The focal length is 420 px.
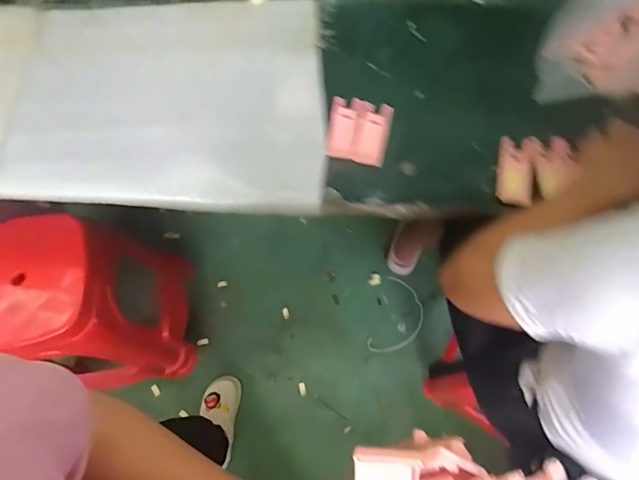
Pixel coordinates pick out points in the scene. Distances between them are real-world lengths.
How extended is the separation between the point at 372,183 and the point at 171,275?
73.4 cm

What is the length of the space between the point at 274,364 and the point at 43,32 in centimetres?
95.7

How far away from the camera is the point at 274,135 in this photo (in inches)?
25.79

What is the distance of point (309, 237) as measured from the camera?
52.26 inches

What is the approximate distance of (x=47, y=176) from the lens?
65.8 cm

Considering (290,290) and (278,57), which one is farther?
(290,290)

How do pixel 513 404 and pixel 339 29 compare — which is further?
pixel 339 29

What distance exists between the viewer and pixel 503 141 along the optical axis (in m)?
0.606

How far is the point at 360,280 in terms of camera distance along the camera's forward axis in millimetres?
1308

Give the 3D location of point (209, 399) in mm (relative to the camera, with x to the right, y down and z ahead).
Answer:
(-306, 440, 1159)

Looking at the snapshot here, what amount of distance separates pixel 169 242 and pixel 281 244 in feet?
1.165

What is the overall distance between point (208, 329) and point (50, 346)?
1.636ft

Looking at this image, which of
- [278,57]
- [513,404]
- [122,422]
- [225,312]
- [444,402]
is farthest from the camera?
[225,312]

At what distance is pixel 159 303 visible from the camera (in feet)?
3.500

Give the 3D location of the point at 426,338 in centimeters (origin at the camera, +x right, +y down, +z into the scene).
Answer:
(31.1, 28.7, 122.0)

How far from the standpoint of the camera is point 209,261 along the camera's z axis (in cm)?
130.6

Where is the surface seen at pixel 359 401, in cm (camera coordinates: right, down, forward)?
(11.3, 45.6, 118.3)

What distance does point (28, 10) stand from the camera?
2.377 ft

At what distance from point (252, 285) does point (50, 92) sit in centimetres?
77.8

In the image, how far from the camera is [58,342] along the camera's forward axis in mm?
805

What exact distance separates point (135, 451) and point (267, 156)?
45.0cm

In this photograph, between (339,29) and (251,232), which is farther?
(251,232)

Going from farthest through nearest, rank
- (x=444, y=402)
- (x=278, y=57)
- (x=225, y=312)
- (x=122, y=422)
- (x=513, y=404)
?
(x=225, y=312), (x=444, y=402), (x=278, y=57), (x=513, y=404), (x=122, y=422)
